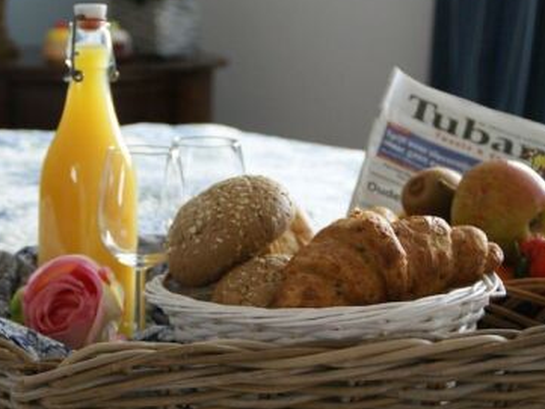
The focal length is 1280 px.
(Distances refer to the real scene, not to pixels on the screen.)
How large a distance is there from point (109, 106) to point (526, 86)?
185 centimetres

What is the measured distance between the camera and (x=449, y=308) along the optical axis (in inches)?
33.3

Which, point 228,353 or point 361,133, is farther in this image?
point 361,133

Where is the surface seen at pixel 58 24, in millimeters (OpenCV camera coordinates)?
(-566, -475, 3351)

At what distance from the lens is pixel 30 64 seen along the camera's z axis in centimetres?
295

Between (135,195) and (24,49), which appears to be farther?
(24,49)

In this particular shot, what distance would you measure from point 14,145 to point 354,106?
1.54 metres

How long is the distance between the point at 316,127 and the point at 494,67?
26.2 inches

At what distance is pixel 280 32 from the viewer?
3.48 m

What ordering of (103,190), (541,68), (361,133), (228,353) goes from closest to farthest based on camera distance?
(228,353)
(103,190)
(541,68)
(361,133)

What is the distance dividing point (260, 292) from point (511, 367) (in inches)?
6.8

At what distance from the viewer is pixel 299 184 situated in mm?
1772

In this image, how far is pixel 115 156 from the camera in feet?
3.47

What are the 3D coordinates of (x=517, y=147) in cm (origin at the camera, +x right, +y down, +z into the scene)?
(24, -6, 126)

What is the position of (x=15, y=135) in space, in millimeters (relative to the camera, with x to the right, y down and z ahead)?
(-410, -111, 2024)

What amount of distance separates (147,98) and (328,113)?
1.92 ft

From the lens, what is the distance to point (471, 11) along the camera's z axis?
295 cm

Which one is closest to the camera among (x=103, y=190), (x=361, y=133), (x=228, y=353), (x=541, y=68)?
(x=228, y=353)

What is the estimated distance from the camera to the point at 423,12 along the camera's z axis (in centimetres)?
319

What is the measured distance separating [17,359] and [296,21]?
106 inches

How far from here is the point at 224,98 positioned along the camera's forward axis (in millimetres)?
3640

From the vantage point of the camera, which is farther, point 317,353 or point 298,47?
point 298,47

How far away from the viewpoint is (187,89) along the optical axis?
124 inches
